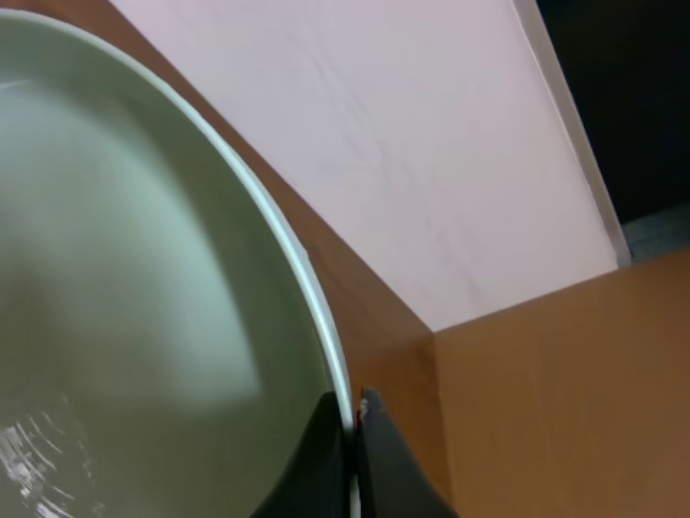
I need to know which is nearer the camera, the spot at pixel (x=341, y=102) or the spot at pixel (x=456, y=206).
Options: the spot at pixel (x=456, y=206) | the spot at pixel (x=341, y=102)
the spot at pixel (x=341, y=102)

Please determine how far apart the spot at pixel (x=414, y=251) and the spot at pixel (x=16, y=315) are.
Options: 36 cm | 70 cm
70 cm

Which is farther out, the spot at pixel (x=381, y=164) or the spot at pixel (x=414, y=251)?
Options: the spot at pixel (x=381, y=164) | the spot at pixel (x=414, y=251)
the spot at pixel (x=414, y=251)

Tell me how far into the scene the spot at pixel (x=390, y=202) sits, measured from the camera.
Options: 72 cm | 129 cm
72 cm

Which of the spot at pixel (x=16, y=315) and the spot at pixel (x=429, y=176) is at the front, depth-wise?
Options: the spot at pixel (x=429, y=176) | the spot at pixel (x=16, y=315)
the spot at pixel (x=16, y=315)

